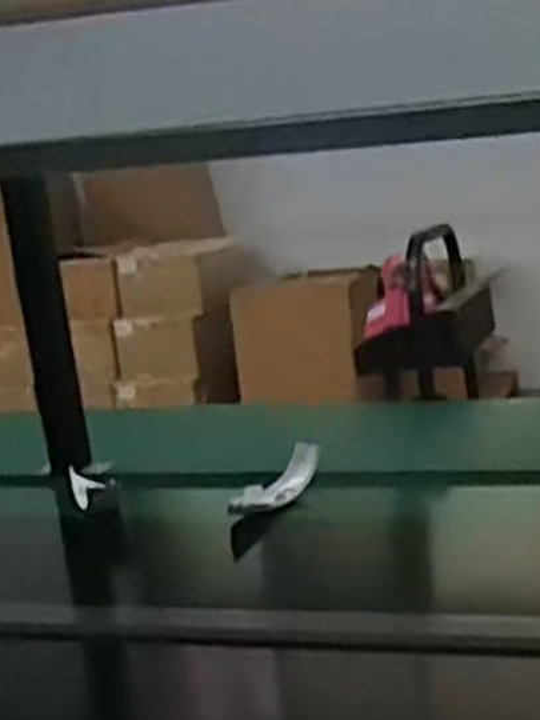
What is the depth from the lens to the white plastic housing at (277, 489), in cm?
127.4
